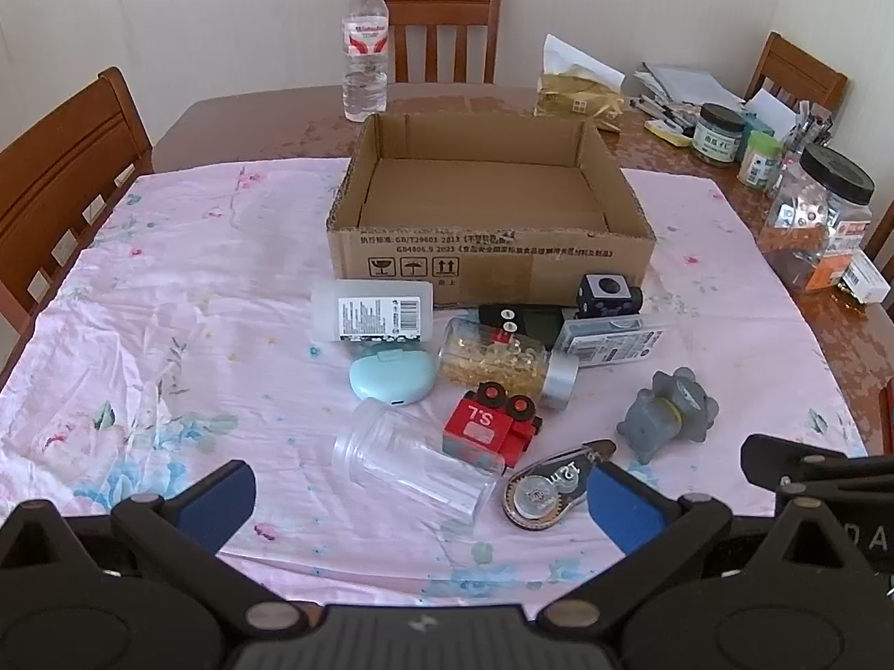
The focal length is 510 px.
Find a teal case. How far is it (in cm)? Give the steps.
Pixel: (391, 375)
Opposite edges: (349, 376), (437, 370)
Span in pixels = √((437 - 349)² + (376 - 370)²) = 88 px
Physical span ≈ 6.0 cm
Distance = focal length × physical span / span in pixels = 510 × 6.0 / 88 = 34.8 cm
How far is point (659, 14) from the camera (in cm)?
117.4
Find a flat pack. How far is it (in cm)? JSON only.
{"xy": [610, 342], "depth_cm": 34.1}
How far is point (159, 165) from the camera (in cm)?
60.9
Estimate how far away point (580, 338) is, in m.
0.330
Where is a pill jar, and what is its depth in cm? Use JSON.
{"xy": [507, 358], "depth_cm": 32.5}
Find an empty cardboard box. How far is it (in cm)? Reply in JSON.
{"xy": [490, 259], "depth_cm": 37.2}
